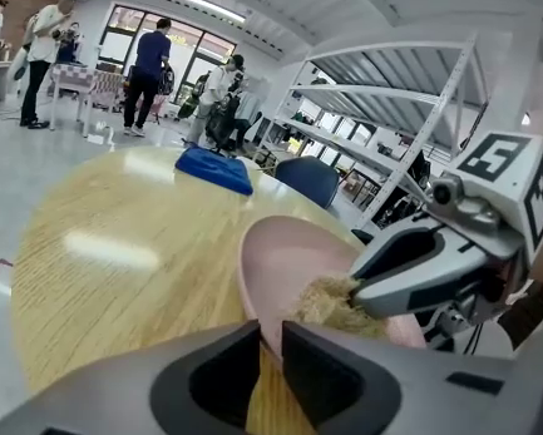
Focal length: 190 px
### Please tell me whether the pink plate at x=289, y=266 or the spot at pixel x=312, y=312 is farther from the camera. Format: JSON
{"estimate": "pink plate at x=289, y=266"}

### How far away does the spot at pixel x=123, y=141 sit from the point where this was shot? Report lengths in cm. Round it. Format: JSON
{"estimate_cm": 208}

### What's the difference between how far the spot at pixel x=314, y=182 is and how far the spot at pixel x=309, y=237 is from the camera? Report lengths in cm. Round it. Format: JSON
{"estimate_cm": 92}

### The spot at pixel x=189, y=309 closer than 20 centimetres to the lens? Format: JSON
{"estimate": true}

